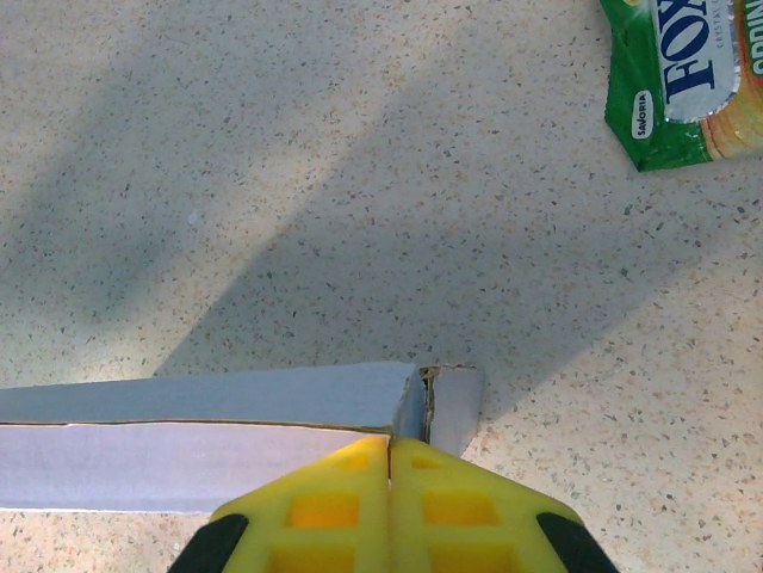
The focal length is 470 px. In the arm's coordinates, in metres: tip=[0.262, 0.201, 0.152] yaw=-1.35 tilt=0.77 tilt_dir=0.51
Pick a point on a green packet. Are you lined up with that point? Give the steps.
Green packet: pixel (684, 98)
Where the gripper would land if lowered vertically: (468, 440)
Error right in the image: about 0.111 m
Error up in the image: about 0.152 m
Image right, in the arm's axes = (cos(yaw), sin(yaw)) = (cos(-1.35), sin(-1.35)) = (0.219, -0.976)
Image up, in the arm's axes = (-sin(yaw), cos(yaw)) = (0.976, 0.219)
Move = error right * image right + error up * image up = 0.111 * (0.219, -0.976) + 0.152 * (0.976, 0.219) = (0.173, -0.075) m
Target = tip + move = (0.262, 0.201) + (0.173, -0.075) = (0.435, 0.126) m
Distance to move = sqrt(0.173^2 + (-0.075)^2) = 0.189 m
Lined up (within 0.02 m)? 0.189 >= 0.02, so no
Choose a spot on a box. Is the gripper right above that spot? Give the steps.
Box: pixel (181, 444)
Where the gripper would land if lowered vertically: (468, 440)
Error right in the image: about -0.049 m
Error up in the image: about 0.004 m
Image right, in the arm's axes = (cos(yaw), sin(yaw)) = (cos(-1.35), sin(-1.35)) = (0.219, -0.976)
Image up, in the arm's axes = (-sin(yaw), cos(yaw)) = (0.976, 0.219)
Move = error right * image right + error up * image up = -0.049 * (0.219, -0.976) + 0.004 * (0.976, 0.219) = (-0.007, 0.049) m
Target = tip + move = (0.262, 0.201) + (-0.007, 0.049) = (0.255, 0.250) m
Distance to move = sqrt((-0.007)^2 + 0.049^2) = 0.049 m
Lined up (within 0.02 m)? 0.049 >= 0.02, so no
